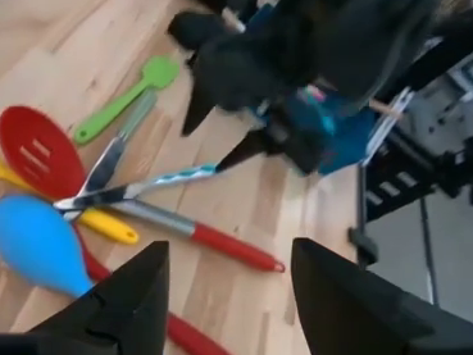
> Does the blue spoon at (35, 241) fall inside the left half of the frame?
Yes
> Would the horizontal pixel coordinate of the centre be larger than that of the blue spoon at (35, 241)?
Yes
> If the left side of the image is trimmed away right up to the gripper, is the red slotted spoon at (42, 150) removed?
Yes
